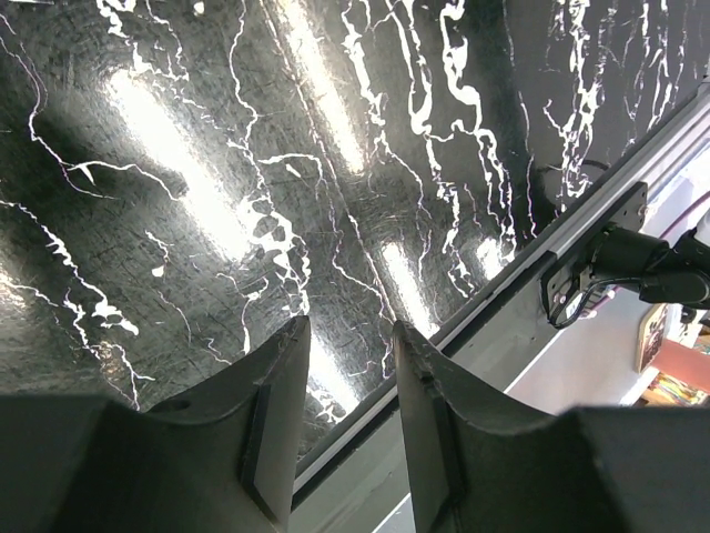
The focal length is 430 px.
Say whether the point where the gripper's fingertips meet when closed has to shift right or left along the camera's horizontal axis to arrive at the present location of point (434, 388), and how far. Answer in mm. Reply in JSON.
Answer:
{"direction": "right", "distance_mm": 17}

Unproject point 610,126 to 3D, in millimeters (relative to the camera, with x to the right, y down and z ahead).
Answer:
(258, -147, 436)

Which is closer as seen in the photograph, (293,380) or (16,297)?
(293,380)

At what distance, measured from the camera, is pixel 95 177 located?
0.191 m

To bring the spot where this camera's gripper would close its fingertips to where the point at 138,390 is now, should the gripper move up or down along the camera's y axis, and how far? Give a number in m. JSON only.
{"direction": "down", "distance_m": 0.047}

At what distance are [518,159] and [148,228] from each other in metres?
0.295

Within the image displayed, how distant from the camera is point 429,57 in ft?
0.901

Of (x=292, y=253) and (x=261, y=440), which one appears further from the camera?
(x=292, y=253)

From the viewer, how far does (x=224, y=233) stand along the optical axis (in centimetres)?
23.6

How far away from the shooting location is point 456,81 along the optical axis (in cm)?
29.4

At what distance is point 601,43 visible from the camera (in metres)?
0.376

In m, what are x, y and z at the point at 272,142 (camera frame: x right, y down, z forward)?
(-0.046, -0.069, 0.234)

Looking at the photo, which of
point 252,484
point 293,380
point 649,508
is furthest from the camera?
point 293,380

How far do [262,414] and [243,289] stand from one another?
0.604ft

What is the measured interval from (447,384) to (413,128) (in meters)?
0.232

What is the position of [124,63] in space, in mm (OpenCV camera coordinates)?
(-99, -88, 183)

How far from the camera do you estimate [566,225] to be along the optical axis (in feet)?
1.499

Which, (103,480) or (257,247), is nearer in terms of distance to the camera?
(103,480)

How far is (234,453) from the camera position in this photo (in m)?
0.062

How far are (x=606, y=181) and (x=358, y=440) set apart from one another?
379mm

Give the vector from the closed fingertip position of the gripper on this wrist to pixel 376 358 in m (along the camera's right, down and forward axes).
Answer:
(0.018, 0.051, 0.200)

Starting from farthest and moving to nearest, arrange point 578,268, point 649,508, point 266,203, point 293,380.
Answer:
point 578,268 → point 266,203 → point 293,380 → point 649,508

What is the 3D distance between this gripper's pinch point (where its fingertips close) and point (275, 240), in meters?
0.123

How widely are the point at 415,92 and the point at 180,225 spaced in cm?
16.7

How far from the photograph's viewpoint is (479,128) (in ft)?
1.063

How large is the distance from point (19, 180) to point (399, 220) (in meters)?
0.216

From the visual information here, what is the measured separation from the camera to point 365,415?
1.214 feet
